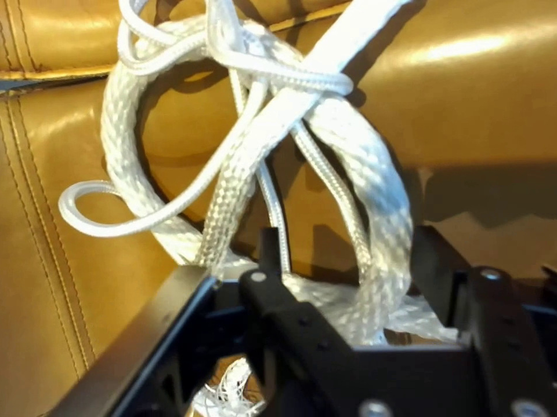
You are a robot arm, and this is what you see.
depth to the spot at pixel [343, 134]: 0.168 meters
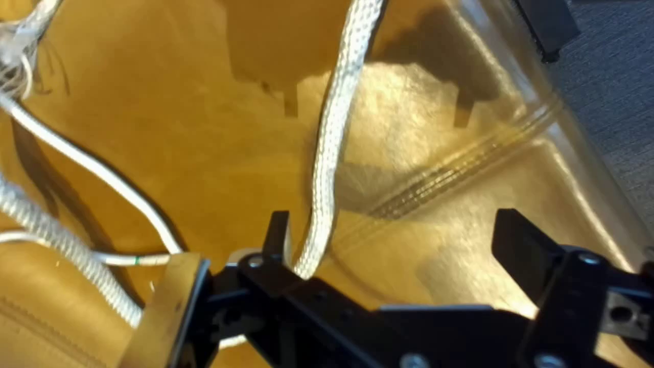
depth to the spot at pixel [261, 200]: 0.255 meters
